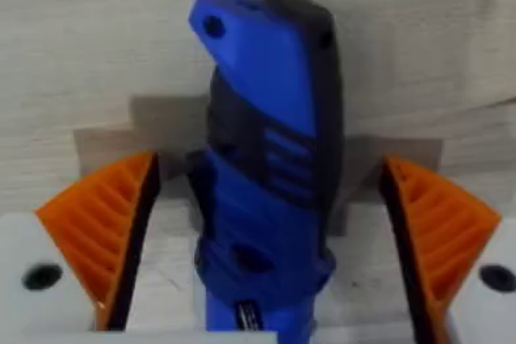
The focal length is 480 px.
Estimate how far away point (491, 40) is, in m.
0.181
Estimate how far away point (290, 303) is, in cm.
20.1
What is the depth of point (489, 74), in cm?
18.7
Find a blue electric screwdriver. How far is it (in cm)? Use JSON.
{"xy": [265, 170], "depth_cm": 17.6}
